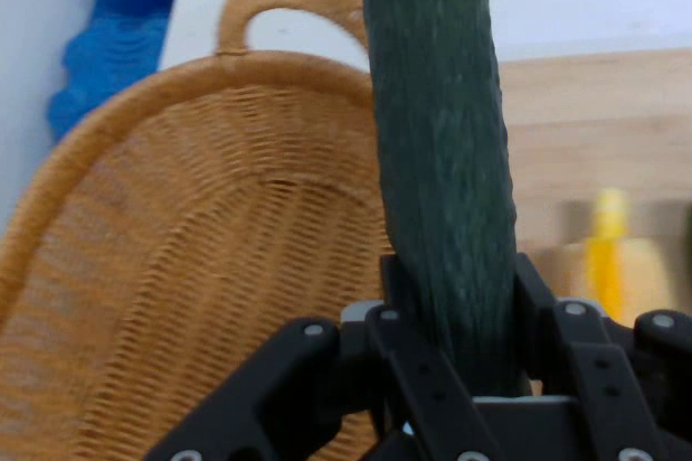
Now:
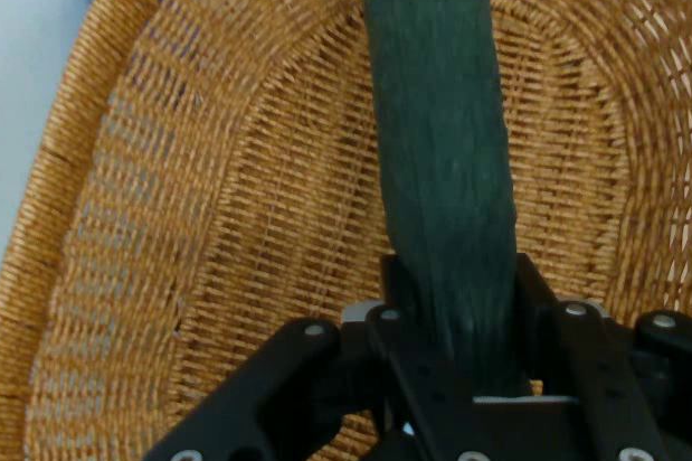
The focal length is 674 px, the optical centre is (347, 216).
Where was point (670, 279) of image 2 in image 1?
hidden
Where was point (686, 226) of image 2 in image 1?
hidden
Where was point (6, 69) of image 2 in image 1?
out of view
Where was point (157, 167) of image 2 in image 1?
[77, 289]
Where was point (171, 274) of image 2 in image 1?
[78, 374]
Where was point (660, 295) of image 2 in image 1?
hidden
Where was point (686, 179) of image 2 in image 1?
hidden
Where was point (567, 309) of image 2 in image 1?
on the gripper
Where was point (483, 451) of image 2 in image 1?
on the gripper
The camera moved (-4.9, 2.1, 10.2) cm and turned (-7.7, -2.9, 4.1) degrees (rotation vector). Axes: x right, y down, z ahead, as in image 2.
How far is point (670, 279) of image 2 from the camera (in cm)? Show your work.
Same point in image 1: hidden, so can't triangulate
Depth by eye: about 26.3 cm
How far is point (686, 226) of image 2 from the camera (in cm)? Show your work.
Same point in image 1: hidden, so can't triangulate
Depth by eye: about 26.6 cm
